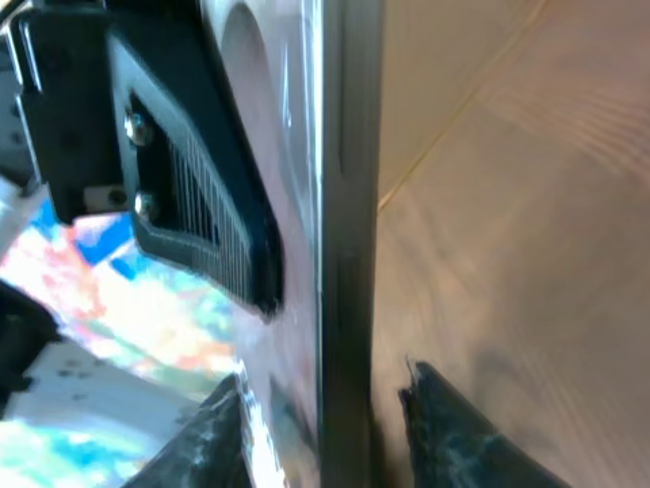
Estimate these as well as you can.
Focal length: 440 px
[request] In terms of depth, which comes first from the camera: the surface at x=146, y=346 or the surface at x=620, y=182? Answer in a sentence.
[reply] The surface at x=146, y=346 and the surface at x=620, y=182 differ in depth, and the closer of them is the surface at x=620, y=182.
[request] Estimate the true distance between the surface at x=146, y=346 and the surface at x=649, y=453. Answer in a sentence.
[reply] A string stretched from the surface at x=146, y=346 to the surface at x=649, y=453 would measure 41.2 in.
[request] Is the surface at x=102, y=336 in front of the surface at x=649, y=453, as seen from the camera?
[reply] No.
